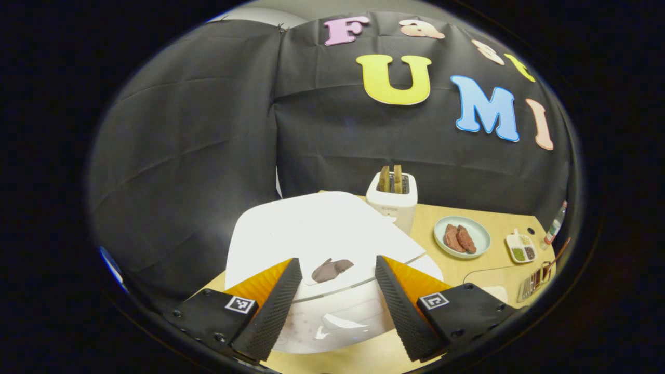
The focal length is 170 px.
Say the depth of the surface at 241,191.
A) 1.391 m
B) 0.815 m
B
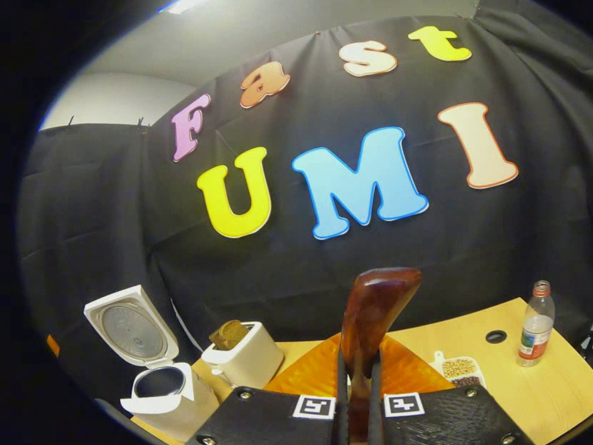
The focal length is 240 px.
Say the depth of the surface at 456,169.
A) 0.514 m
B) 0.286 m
A
